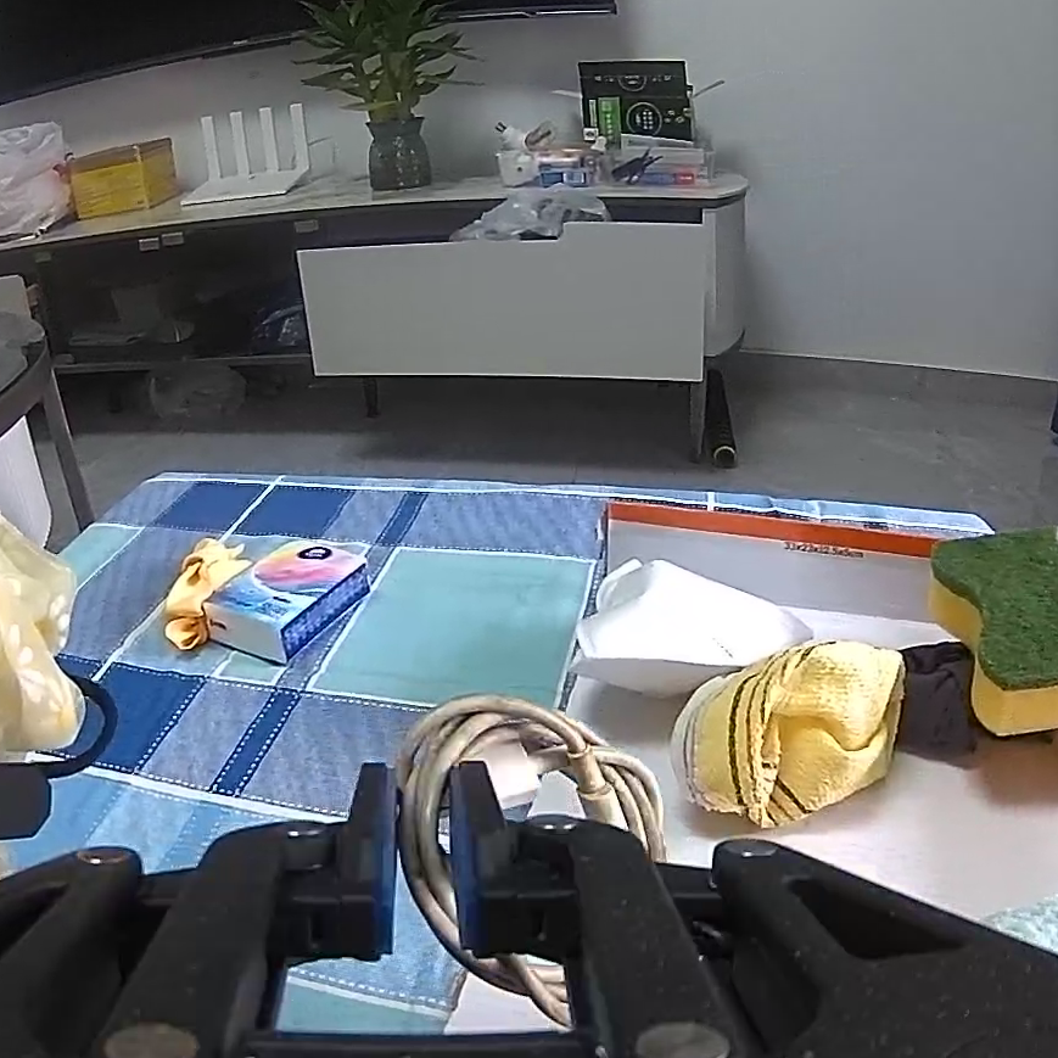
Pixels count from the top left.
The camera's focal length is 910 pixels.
Q: Suppose a sheet of paper hides the photo's left half. Would most of the colourful tissue pack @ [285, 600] be hidden?
A: yes
Q: To reach the orange-rimmed white box @ [1022, 821] from the image centre, should the gripper move towards or away from the image's right edge?
A: towards
